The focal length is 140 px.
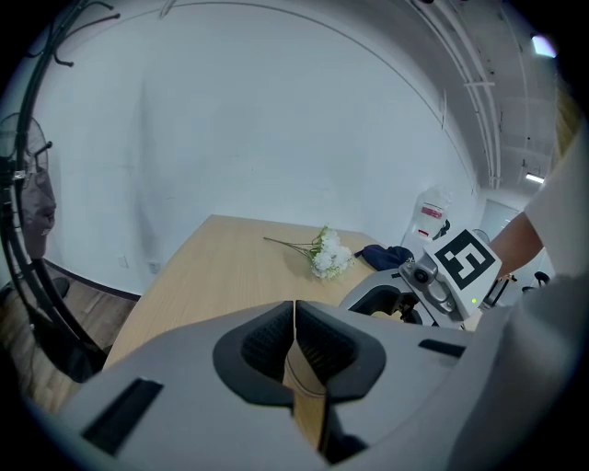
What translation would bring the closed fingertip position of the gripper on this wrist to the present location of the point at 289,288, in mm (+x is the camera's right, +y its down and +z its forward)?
(-22, 70, 190)

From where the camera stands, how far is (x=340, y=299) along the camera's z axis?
0.301 metres

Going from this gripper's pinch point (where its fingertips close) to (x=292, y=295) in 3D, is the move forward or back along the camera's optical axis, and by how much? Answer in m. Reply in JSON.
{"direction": "forward", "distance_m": 0.170}

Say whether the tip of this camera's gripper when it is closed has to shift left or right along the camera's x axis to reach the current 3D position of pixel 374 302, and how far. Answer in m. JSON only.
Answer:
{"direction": "right", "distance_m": 0.097}

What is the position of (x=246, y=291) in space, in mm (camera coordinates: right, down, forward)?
(-100, 117, 261)

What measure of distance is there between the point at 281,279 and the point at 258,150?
2.079 ft

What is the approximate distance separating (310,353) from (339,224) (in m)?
0.921

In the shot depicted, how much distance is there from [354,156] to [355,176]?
0.127m

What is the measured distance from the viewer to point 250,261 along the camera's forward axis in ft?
1.182

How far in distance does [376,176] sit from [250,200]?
889 mm

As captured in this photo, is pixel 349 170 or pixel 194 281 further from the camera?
pixel 349 170

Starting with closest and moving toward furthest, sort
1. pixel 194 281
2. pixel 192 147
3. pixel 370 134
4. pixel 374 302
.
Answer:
pixel 374 302 → pixel 194 281 → pixel 192 147 → pixel 370 134

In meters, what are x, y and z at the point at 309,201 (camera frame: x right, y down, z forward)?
(0.084, -0.194, 0.814)

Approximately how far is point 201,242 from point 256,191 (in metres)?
0.415

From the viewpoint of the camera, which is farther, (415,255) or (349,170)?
(415,255)

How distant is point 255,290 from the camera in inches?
10.62

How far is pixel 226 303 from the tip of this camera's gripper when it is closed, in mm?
188

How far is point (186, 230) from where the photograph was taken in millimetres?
656

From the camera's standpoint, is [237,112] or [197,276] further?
[237,112]

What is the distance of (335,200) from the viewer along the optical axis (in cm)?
86.4

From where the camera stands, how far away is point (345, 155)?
77.3cm

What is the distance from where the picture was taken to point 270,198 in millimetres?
739

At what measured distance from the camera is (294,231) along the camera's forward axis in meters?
0.690

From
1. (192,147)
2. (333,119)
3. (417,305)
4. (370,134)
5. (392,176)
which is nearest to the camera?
(417,305)

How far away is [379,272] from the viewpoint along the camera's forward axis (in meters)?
0.170

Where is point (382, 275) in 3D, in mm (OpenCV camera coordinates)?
(116, 56, 165)

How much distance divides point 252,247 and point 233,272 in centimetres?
13.8
